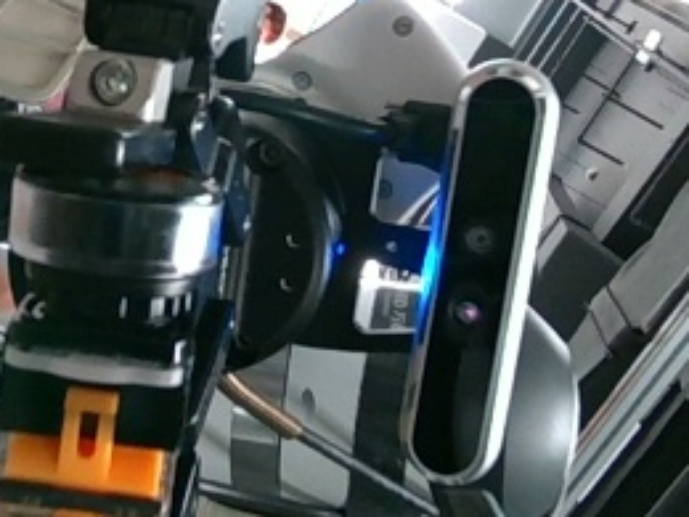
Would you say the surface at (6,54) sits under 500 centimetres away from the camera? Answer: yes
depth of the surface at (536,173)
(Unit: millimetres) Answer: 278 millimetres
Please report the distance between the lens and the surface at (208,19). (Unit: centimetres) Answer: 20.2 centimetres
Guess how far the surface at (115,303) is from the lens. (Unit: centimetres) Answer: 18.8 centimetres
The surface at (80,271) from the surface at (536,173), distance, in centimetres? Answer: 13.9 centimetres
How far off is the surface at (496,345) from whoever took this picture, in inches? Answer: 11.2 inches
